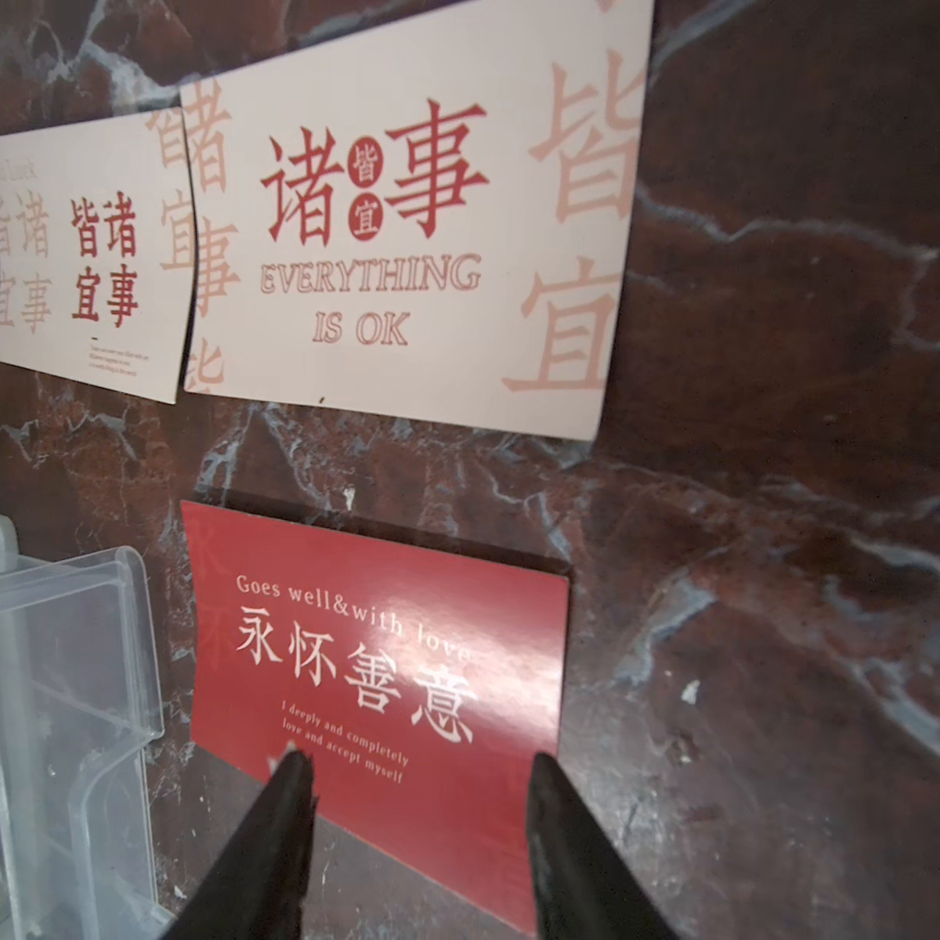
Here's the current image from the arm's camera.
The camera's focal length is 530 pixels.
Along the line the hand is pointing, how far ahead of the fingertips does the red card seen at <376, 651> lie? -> 6.3 cm
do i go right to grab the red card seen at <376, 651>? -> no
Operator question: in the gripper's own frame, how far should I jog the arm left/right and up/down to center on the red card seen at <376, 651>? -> left: 1.3 cm, down: 3.4 cm
